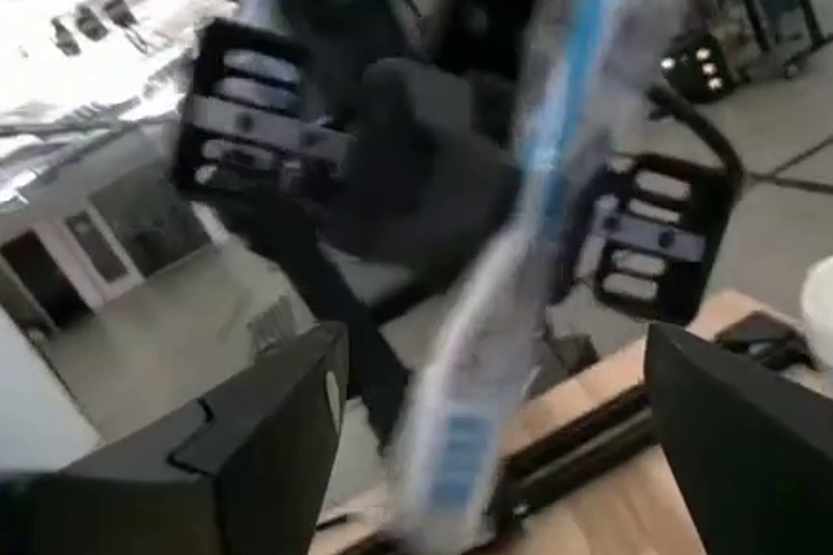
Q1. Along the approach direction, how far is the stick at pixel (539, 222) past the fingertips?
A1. That'd be 2.5 centimeters.

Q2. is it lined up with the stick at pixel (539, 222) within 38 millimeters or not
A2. Yes

